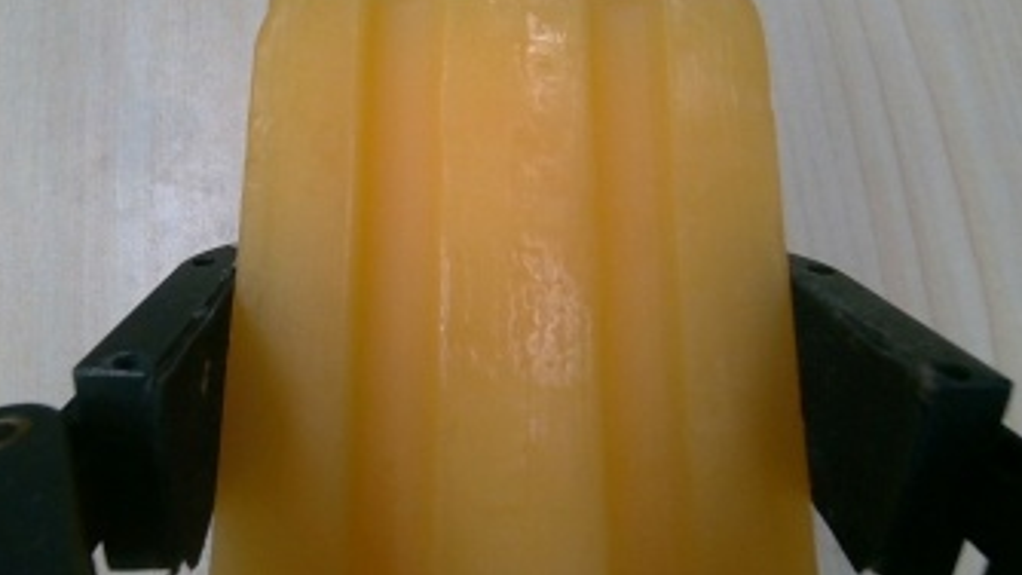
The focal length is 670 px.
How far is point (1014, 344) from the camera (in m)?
0.173
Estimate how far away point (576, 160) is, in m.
0.079
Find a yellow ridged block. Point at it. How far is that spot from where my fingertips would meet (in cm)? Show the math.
Where the fingertips would meet: at (486, 270), depth ≈ 11.2 cm
Yellow ridged block: at (512, 432), depth ≈ 7.3 cm
Forward = object depth − fingertip depth = 7.3 − 11.2 = -3.9 cm
Right of the fingertips ≈ 0.0 cm
Down from the fingertips ≈ 1.6 cm
Total distance = √(forward² + right² + down²) = √((-3.9)² + 0.0² + 1.6²) = 4.2 cm
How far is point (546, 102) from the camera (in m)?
0.080
